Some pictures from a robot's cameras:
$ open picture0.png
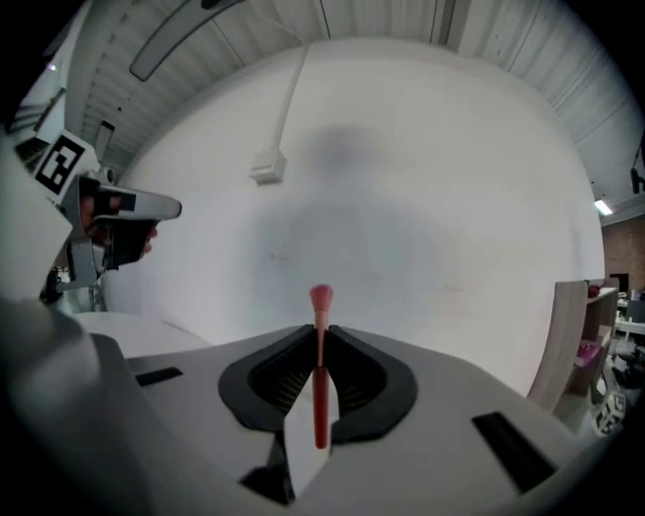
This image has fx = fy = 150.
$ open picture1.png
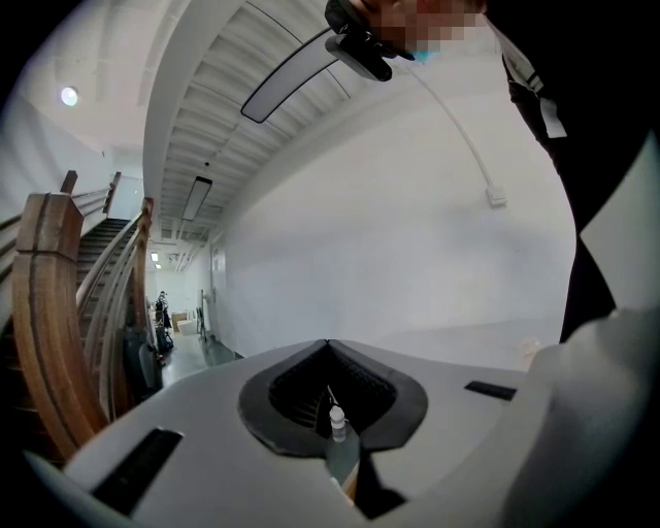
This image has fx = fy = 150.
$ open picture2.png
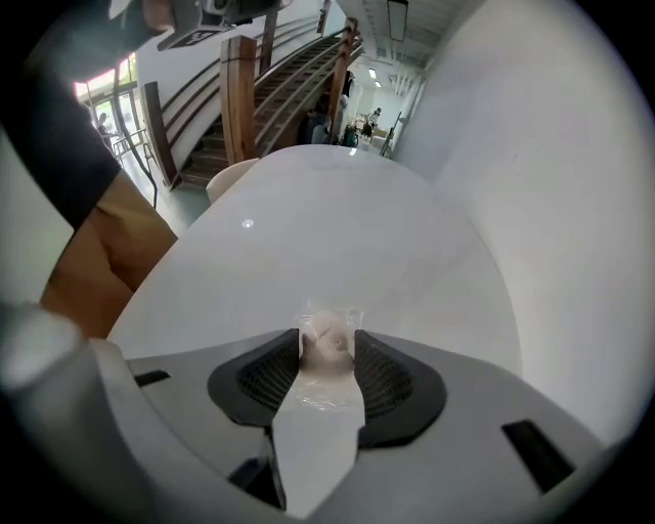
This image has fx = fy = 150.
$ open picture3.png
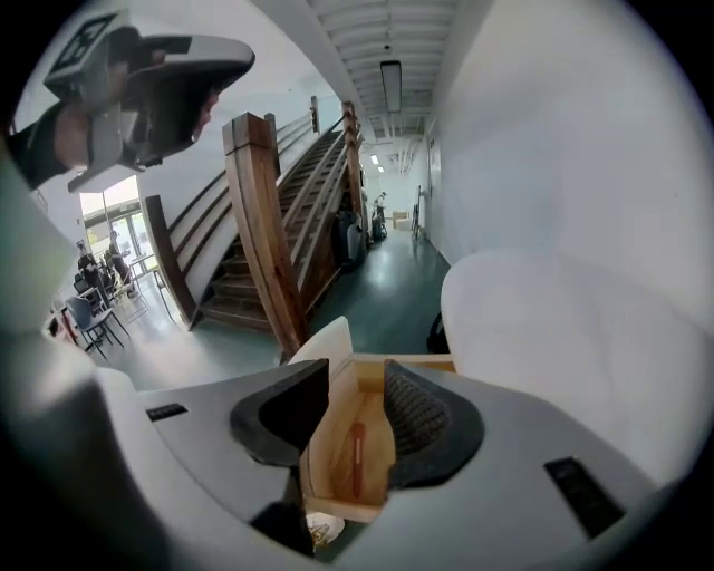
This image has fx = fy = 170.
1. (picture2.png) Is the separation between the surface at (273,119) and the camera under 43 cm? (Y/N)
N
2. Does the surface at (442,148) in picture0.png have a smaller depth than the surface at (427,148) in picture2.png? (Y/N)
Y
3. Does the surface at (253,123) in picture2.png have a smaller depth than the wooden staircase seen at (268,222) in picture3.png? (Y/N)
N
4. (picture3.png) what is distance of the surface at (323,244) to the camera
162.6 cm
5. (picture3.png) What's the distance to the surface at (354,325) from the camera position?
140.4 cm
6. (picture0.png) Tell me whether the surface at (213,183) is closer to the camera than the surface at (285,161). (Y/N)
N
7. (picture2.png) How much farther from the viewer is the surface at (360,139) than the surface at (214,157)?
213.1 cm
